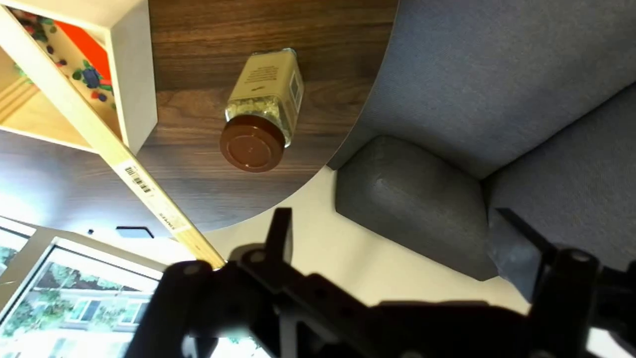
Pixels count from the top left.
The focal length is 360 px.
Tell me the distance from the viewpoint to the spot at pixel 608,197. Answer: 943 mm
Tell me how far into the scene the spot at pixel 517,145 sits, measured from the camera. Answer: 1162 mm
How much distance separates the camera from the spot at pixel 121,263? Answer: 965 mm
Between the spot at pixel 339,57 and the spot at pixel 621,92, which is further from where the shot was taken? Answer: The spot at pixel 621,92
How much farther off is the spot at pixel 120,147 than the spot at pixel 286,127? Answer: 57 mm
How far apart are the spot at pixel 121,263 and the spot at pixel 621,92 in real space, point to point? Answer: 1403 mm
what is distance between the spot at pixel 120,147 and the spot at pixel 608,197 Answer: 1113 mm
